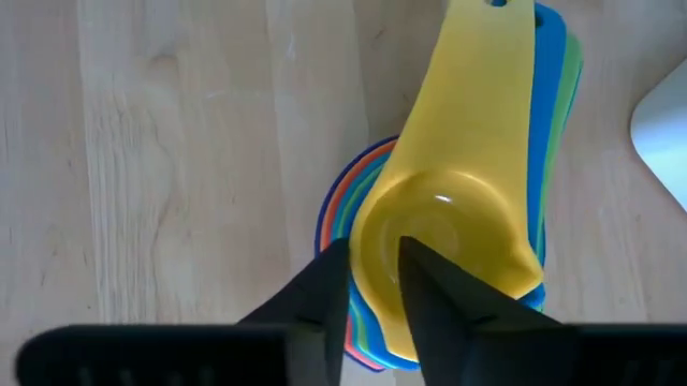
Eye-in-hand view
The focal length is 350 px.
(1) how much distance between gripper fingers and the yellow cup at column 471, row 204
Answer in cm. Just the number.
Solution: 3.5
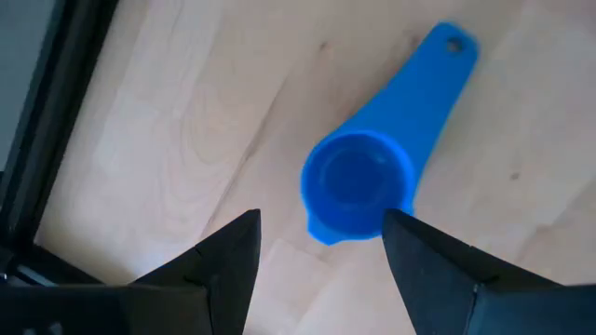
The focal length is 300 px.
(2) how much distance between gripper fingers and the blue measuring cup at column 373, row 172
Answer in cm. Just the number.
Solution: 7.1
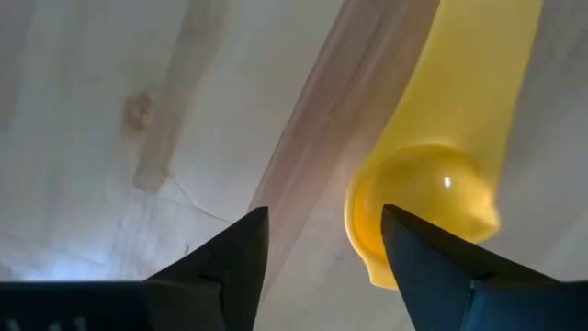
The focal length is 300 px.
(3) how much distance between gripper fingers and the yellow measuring cup at column 432, row 175
Answer in cm. Just the number.
Solution: 4.5
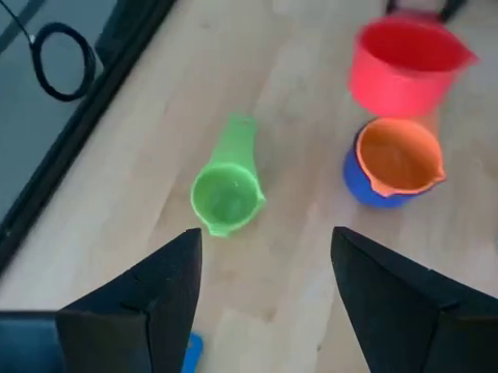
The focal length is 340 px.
(4) how much distance between gripper fingers and the blue cup at column 357, row 180
Answer in cm. Just the number.
Solution: 24.2
